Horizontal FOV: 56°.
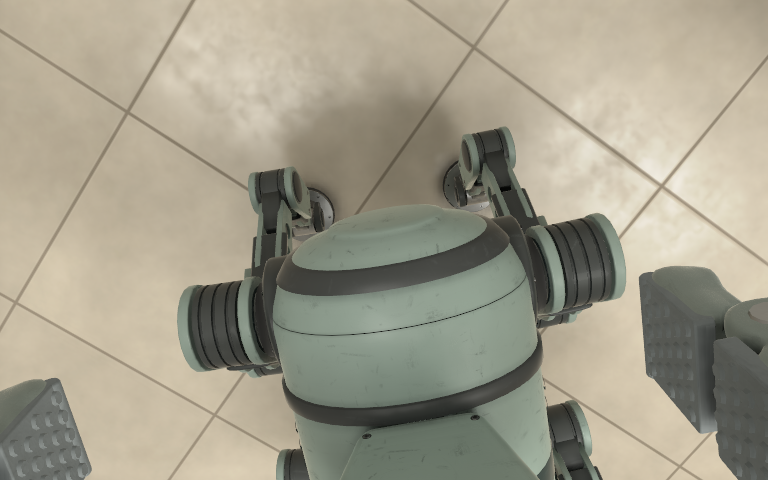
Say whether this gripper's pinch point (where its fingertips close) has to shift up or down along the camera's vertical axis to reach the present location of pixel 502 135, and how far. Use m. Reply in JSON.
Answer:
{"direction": "up", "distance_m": 0.170}

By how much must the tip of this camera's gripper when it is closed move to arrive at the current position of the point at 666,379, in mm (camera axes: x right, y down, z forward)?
(59, -1, -10)

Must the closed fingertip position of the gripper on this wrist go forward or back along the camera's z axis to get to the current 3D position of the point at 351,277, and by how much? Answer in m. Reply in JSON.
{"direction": "forward", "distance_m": 0.486}

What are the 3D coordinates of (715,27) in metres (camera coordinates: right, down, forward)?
(0.527, -0.338, 1.150)

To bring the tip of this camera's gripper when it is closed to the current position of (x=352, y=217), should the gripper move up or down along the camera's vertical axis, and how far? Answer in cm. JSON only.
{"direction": "up", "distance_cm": 4.9}

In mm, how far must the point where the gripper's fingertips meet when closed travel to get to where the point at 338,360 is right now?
505

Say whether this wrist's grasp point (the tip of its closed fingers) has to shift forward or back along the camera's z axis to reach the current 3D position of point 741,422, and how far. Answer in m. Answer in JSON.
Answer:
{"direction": "back", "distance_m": 0.040}

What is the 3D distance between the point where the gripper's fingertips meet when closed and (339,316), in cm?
49.2

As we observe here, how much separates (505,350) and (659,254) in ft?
2.34

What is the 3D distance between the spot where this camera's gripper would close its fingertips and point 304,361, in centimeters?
52.8

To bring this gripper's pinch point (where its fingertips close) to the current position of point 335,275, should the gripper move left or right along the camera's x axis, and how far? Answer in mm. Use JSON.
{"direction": "left", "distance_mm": 37}

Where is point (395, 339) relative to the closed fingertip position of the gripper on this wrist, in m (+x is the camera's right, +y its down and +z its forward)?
(0.016, 0.059, 0.482)

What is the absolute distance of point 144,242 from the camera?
1.23 meters

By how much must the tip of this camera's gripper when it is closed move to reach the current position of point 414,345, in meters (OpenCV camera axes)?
(0.032, 0.065, 0.484)

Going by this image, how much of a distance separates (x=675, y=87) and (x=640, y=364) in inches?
19.71

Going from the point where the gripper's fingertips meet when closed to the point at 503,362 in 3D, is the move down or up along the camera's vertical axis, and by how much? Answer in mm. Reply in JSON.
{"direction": "down", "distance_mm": 85}

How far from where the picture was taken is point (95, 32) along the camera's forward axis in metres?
1.13

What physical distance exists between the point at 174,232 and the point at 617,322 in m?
0.80

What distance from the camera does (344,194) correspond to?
1217 mm

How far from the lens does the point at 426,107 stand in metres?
1.18
